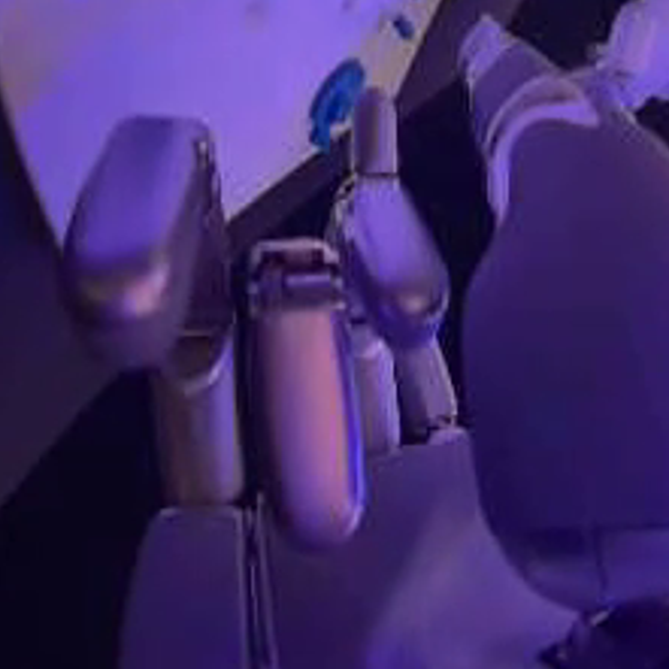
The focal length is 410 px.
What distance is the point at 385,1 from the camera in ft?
0.933

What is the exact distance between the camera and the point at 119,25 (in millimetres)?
145

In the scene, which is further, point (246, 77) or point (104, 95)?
point (246, 77)

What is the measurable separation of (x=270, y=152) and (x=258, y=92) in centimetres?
8.2

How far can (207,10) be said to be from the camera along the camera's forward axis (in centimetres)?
17.3

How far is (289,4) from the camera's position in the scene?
212 millimetres

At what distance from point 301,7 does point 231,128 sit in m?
0.080

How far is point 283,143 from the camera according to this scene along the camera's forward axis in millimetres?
346

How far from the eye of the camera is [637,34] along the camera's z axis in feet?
0.793

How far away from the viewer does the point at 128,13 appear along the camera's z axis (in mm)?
144

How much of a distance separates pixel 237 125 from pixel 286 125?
0.216 feet

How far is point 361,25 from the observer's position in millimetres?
289

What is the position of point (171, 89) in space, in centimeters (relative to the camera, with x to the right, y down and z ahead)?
(-9.1, -9.4, 19.5)

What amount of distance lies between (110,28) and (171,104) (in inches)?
2.35

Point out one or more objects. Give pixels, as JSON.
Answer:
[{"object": "bare palm", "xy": [352, 625]}]

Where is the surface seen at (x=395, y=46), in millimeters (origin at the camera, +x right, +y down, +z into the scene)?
(52, -232, 369)
